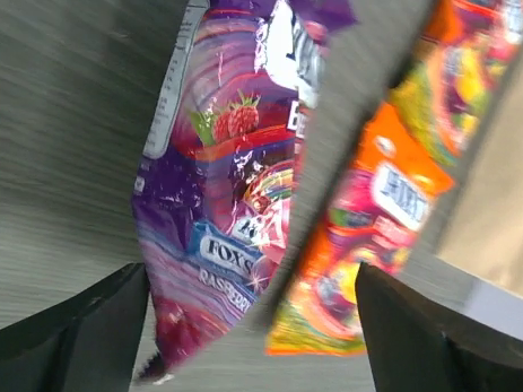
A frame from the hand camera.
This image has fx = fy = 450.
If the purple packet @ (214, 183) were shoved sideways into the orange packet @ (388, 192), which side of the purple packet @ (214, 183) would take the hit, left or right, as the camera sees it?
right
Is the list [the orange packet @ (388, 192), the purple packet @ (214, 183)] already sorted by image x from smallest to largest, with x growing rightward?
no
